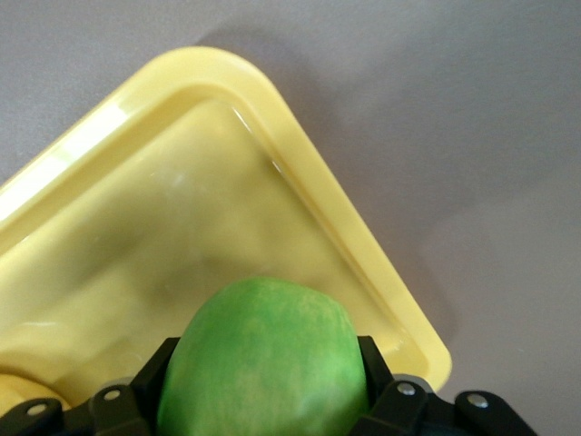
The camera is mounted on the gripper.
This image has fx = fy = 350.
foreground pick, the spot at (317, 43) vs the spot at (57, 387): the spot at (317, 43)
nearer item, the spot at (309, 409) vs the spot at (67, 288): the spot at (309, 409)
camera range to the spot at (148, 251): 20.9 cm
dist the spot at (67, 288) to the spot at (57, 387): 10.0 cm
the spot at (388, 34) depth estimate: 16.2 cm
